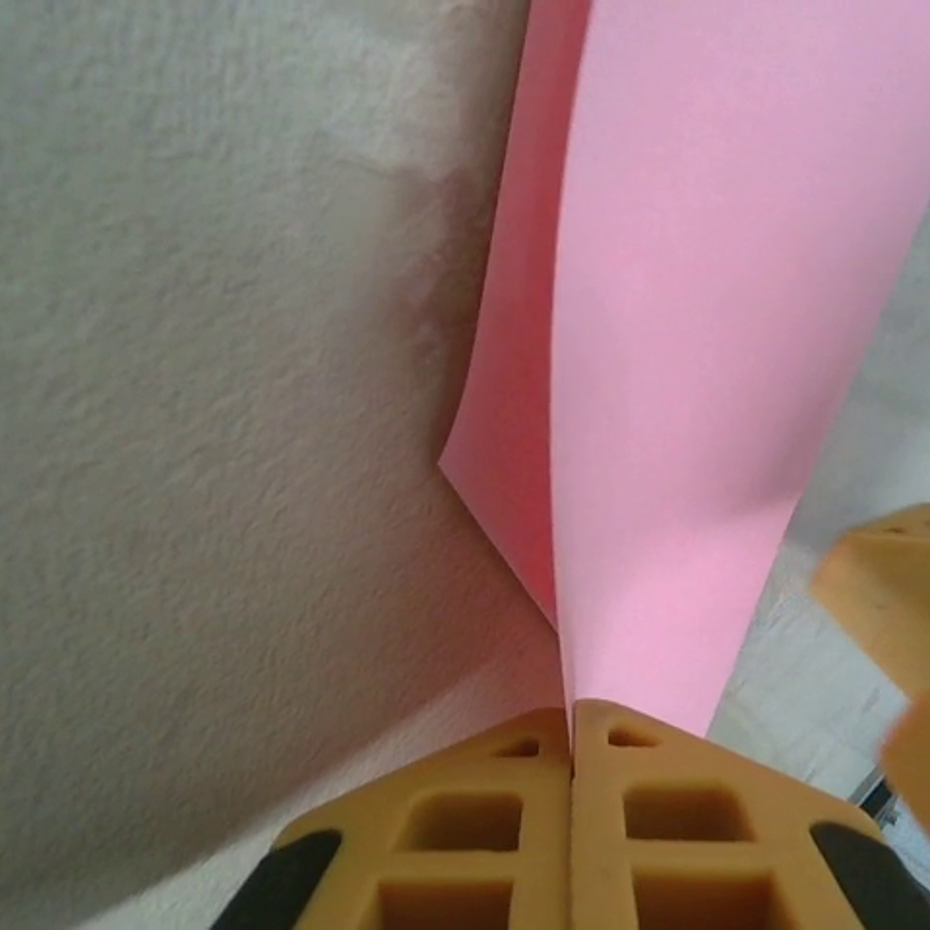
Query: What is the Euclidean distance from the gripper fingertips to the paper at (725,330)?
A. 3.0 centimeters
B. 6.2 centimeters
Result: B.
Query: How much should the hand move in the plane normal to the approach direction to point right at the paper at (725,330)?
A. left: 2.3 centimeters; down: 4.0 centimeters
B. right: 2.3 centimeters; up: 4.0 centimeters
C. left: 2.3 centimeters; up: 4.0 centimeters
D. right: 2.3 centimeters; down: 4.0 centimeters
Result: B.
